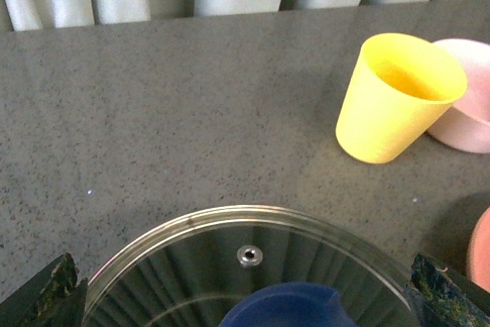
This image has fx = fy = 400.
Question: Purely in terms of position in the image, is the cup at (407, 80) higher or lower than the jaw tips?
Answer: The cup at (407, 80) is higher in the image.

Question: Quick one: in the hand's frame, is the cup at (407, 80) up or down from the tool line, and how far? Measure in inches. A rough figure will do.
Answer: For the arm to point straight at the cup at (407, 80), its up/down shift in the gripper frame is 1 inch down.

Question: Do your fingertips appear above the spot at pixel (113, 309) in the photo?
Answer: Yes.

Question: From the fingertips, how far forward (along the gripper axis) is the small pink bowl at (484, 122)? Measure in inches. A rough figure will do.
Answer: 9 inches along the approach axis.

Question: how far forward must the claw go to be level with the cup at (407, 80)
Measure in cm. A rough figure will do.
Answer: Approximately 24 centimeters.

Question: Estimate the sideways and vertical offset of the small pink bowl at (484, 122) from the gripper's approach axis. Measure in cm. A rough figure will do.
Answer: The gripper should go 22 centimeters to the right and 5 centimeters down.

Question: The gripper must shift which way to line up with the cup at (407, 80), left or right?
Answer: Right, no doubt.

